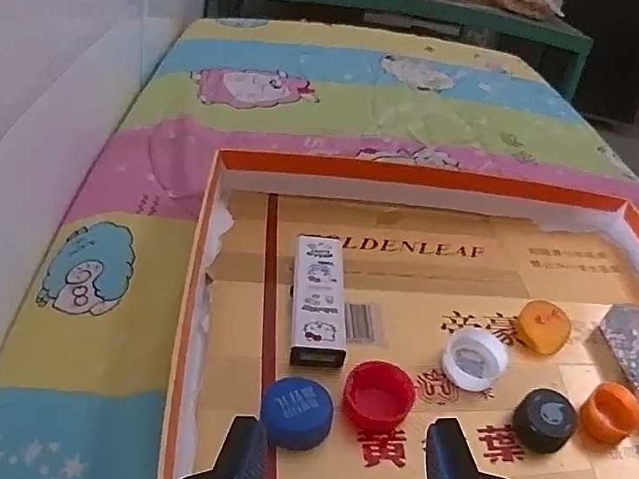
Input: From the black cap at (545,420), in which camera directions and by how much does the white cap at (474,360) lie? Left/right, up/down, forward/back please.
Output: Left by 2.9 cm; up by 2.6 cm; forward by 2.6 cm.
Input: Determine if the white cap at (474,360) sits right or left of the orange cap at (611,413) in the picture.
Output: Left.
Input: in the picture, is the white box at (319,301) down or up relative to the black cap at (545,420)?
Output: Up.
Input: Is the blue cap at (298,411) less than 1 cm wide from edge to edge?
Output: No.
